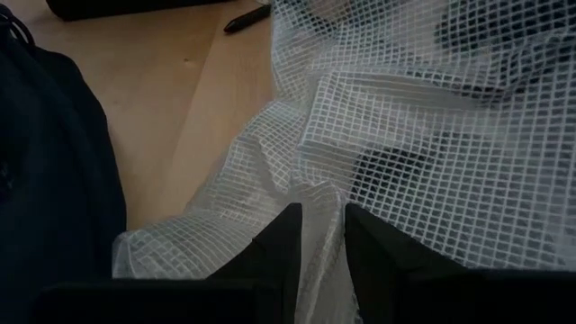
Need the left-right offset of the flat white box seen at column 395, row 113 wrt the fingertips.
4.7 cm to the right, more or less.
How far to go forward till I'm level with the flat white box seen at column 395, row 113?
6.3 cm from the fingertips.
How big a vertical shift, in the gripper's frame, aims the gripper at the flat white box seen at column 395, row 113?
Nudge it 2.7 cm up.
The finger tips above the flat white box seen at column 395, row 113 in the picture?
No.
